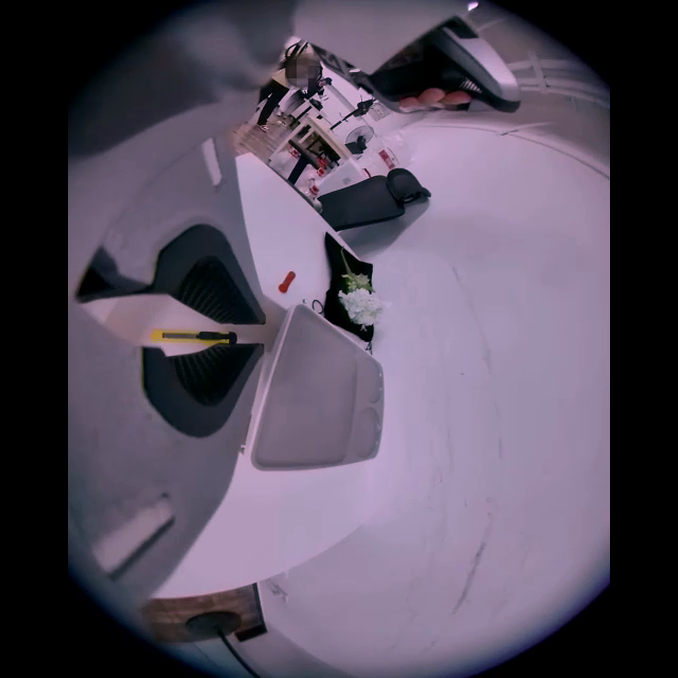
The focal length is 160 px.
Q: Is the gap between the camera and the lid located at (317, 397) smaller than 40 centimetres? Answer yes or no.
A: Yes
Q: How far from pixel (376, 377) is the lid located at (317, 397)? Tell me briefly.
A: Looks like 16.4 centimetres.
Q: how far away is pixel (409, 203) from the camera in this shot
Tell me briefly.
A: Close to 64.6 centimetres.
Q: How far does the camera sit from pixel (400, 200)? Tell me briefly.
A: Somewhere near 58.5 centimetres.
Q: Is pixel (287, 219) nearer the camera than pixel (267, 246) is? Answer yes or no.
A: No
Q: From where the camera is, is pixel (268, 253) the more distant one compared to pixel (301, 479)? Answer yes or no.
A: No
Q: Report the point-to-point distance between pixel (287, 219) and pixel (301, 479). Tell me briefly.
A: Straight line: 68.7 centimetres.
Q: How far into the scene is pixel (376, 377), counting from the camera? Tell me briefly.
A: Maybe 32.1 centimetres.
